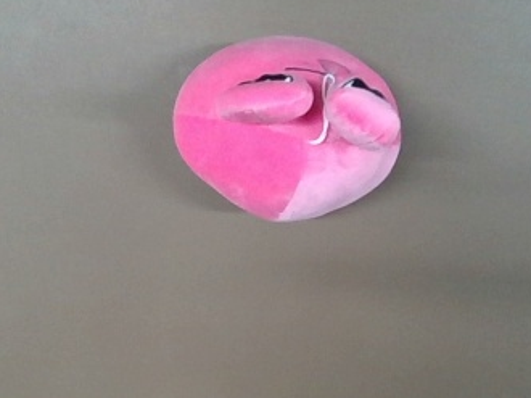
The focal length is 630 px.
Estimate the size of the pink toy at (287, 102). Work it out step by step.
Physical span: about 14.0 cm
Opposite edges: (287, 37), (287, 219)
Apparent span = 219 - 37 = 182 px
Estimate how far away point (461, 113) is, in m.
0.558
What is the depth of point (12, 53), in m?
0.580
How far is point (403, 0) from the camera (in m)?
0.538
